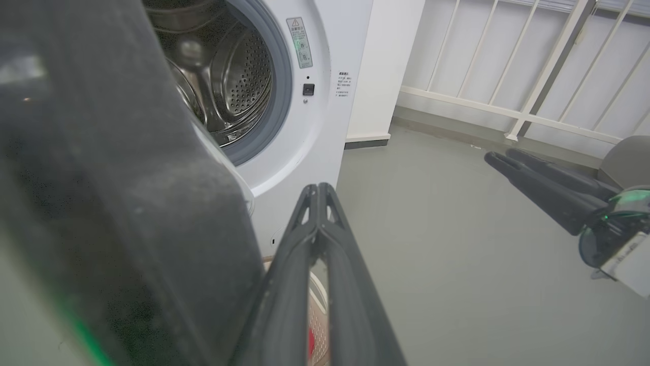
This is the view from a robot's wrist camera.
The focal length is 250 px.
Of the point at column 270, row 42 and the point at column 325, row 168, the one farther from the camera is the point at column 325, row 168.
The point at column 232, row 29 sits 27.4 inches from the camera.
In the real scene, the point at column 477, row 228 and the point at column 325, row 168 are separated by 28.4 inches, point to point.
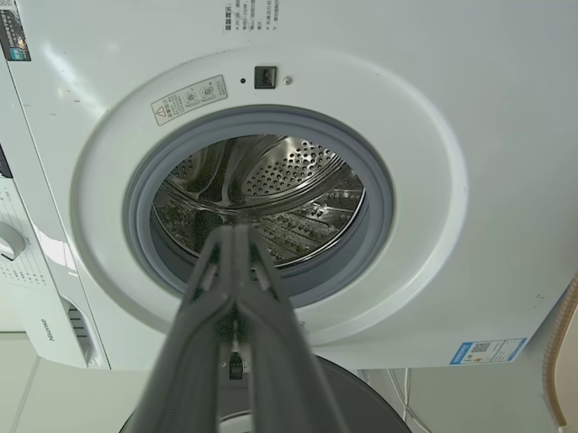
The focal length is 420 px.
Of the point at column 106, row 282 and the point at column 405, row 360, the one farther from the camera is the point at column 405, row 360.
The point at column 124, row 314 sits 23.4 inches from the camera.
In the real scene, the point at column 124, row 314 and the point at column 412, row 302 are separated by 16.7 inches, point to point.
